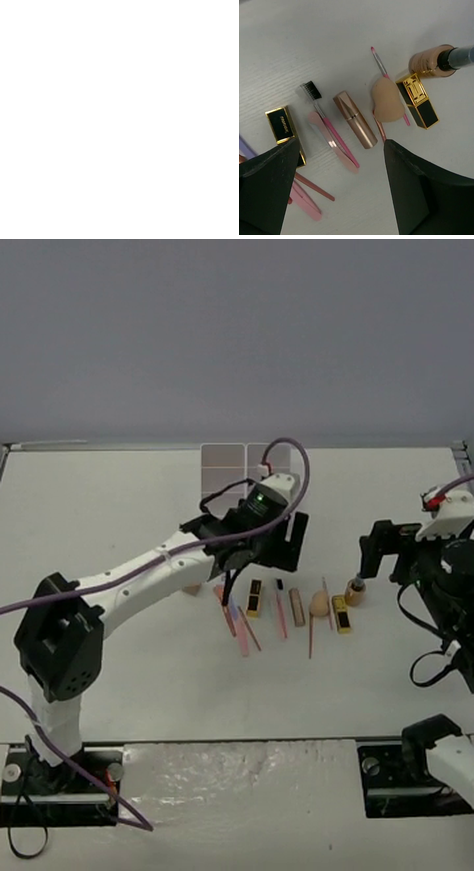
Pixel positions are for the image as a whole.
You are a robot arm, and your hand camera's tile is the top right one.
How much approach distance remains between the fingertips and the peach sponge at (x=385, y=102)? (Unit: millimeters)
80 mm
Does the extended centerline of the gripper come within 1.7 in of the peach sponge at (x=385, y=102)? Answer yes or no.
no
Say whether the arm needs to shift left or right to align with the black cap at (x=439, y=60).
right
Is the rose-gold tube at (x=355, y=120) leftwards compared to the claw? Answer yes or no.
no
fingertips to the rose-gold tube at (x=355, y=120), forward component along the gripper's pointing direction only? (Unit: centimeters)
7.0 cm
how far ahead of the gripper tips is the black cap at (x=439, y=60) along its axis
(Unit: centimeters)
10.2 cm
